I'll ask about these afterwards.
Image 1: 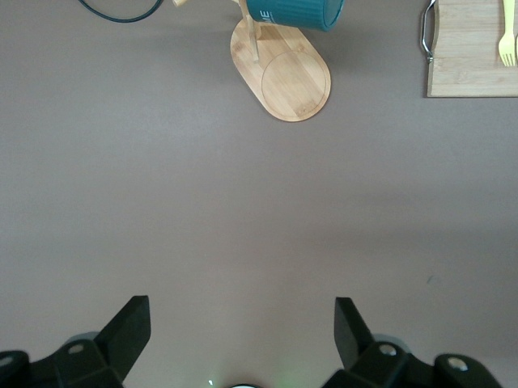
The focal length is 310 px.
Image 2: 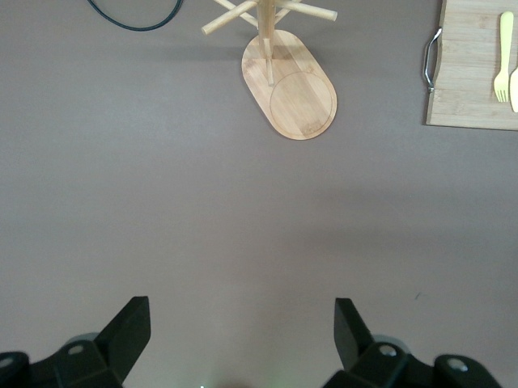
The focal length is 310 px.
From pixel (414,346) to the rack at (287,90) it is 24.3 inches.
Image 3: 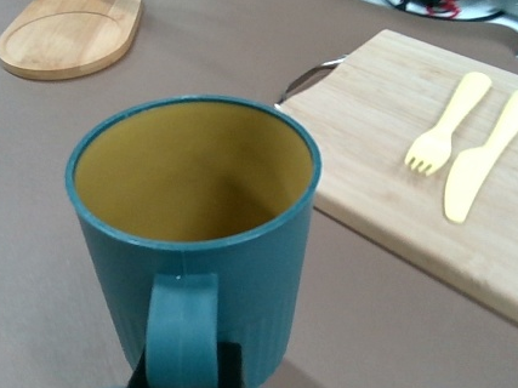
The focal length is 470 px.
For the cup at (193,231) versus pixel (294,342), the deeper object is pixel (294,342).
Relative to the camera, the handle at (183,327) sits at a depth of 4.4 inches.
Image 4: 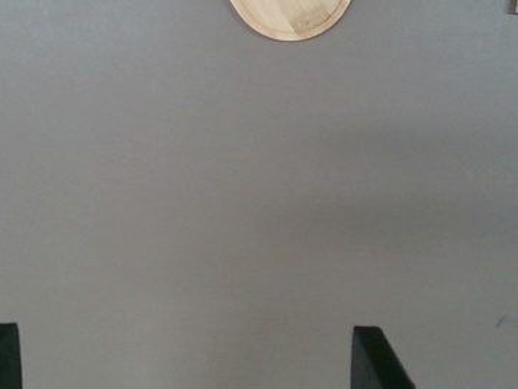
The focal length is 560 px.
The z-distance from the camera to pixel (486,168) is 26.1 inches.
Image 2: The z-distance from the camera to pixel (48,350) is 27.4 inches.
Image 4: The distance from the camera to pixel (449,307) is 27.6 inches.
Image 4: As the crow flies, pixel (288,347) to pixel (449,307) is 7.8 inches.
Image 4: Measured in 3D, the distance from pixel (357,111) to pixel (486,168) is 6.5 inches.
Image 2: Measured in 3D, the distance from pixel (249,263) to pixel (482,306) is 20.3 inches.
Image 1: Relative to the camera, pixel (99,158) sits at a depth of 24.9 inches.
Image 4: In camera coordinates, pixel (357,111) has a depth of 25.1 inches.
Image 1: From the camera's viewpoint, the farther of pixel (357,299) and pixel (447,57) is pixel (357,299).
